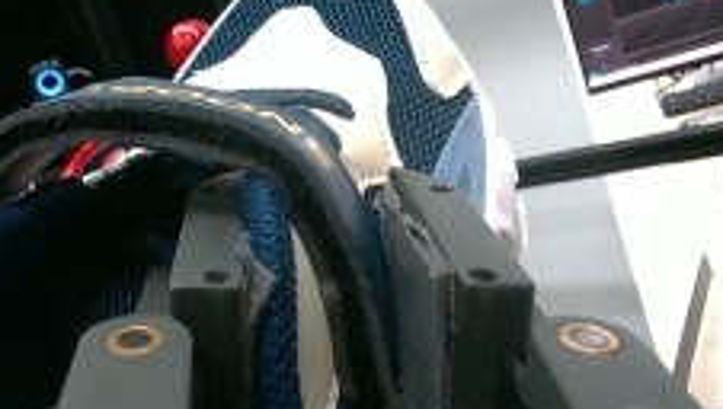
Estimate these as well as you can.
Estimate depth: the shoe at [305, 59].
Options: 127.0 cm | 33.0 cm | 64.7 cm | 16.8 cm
16.8 cm
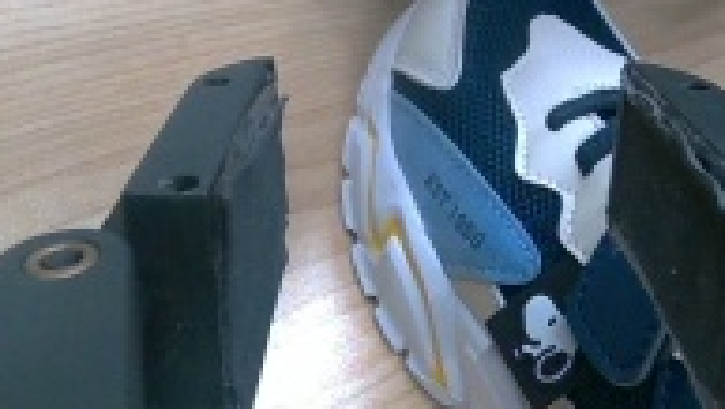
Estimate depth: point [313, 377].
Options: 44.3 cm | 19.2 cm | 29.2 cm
19.2 cm
